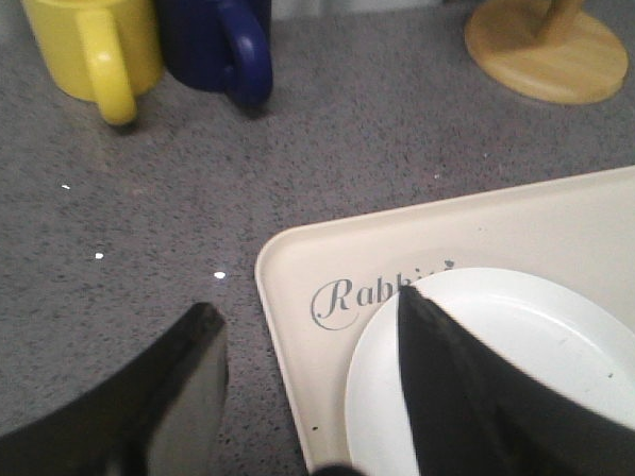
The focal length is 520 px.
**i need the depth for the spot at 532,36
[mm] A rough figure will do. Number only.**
492

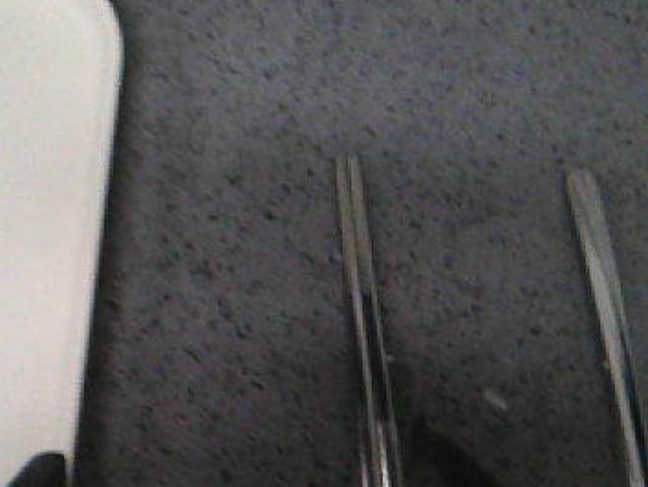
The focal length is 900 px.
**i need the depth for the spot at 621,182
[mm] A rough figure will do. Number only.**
272

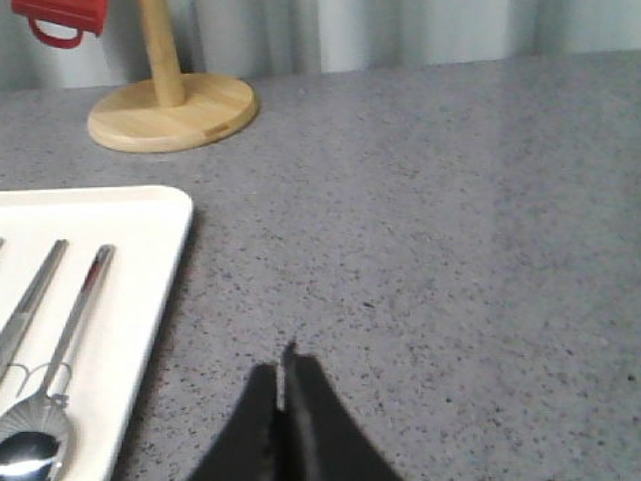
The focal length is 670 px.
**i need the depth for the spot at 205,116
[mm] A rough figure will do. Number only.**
557

